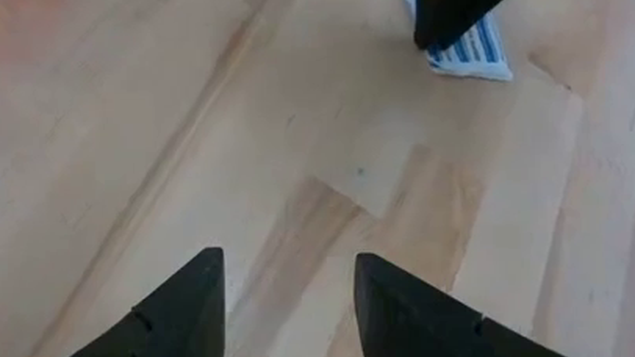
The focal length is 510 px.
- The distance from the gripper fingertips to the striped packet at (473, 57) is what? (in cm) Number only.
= 22.0
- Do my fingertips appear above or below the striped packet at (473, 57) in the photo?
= below
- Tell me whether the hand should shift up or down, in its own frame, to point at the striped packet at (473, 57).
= up
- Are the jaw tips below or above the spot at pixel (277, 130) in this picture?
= below
